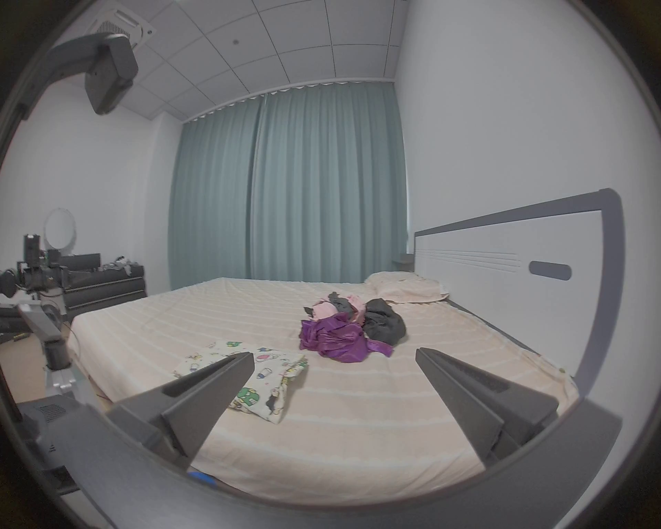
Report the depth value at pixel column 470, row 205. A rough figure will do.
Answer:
~0.7 m.
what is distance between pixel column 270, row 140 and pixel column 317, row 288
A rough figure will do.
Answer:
~1.9 m.
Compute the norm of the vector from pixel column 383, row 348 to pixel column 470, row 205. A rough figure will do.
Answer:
~0.8 m.
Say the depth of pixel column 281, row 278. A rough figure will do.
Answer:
~1.9 m.
